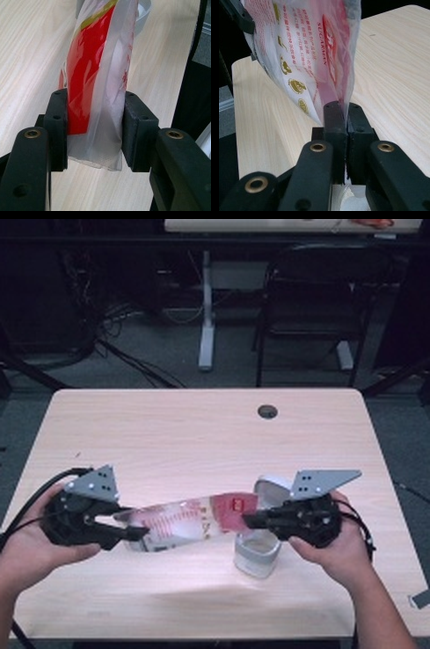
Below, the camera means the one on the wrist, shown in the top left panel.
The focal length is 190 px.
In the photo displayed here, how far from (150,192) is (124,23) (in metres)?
0.23

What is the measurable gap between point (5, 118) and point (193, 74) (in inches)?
15.41

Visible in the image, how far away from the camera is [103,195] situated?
9.90 inches

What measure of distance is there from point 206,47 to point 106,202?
46.61 inches

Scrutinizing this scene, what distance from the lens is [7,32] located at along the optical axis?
0.32m

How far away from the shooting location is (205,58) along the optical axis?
3.752 feet

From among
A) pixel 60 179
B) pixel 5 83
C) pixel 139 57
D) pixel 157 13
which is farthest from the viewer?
pixel 157 13

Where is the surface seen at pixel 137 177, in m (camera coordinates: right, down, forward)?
(0.043, 0.098, 0.268)

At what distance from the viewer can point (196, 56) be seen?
113.8cm

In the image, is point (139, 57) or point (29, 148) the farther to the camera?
point (139, 57)

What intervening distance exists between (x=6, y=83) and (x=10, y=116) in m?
0.06

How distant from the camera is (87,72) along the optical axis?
96 mm

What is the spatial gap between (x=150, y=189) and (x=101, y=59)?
22.6 centimetres

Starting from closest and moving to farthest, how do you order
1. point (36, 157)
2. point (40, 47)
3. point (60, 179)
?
point (36, 157), point (60, 179), point (40, 47)

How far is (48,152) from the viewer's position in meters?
0.07

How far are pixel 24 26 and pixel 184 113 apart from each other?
13.95 inches

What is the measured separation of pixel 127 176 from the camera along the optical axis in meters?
0.27

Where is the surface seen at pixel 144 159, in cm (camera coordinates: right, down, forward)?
(1.7, 2.5, 9.0)

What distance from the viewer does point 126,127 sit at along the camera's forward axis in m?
0.09

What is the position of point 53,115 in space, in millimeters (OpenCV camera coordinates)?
(-23, 5, 83)

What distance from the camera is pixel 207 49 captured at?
117.2cm

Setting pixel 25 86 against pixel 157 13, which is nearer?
pixel 25 86

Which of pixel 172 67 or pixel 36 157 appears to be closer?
pixel 36 157
